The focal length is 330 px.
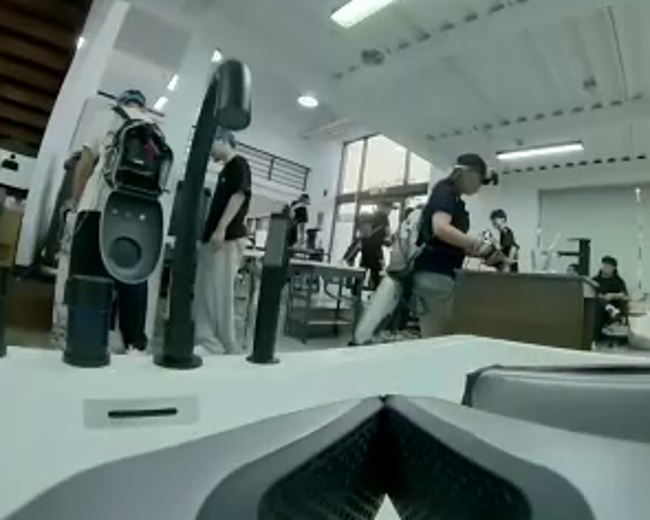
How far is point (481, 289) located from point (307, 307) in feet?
7.680

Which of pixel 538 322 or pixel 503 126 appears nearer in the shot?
pixel 538 322

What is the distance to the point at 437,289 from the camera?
1.699 meters

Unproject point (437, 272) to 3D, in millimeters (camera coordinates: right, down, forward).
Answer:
(600, 73, 1720)

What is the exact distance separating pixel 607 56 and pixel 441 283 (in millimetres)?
2760

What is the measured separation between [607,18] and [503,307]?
2674 millimetres

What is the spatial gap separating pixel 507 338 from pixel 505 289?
171 millimetres

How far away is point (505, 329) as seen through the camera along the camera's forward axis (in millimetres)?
1034

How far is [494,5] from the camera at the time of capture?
1925 millimetres

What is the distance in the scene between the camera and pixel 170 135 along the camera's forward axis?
2477 mm

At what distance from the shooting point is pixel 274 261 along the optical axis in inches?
17.00

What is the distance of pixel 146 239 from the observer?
1603mm

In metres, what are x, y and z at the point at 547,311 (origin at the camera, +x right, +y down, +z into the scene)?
(0.712, 0.186, 0.928)

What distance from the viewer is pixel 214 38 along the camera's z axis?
2.619 meters

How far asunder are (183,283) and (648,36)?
3.593 m

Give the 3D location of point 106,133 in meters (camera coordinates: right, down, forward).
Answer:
(-1.207, -0.648, 1.624)

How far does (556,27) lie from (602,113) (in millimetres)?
1495

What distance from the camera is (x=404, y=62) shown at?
8.985 ft

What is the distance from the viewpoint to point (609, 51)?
6.346 feet
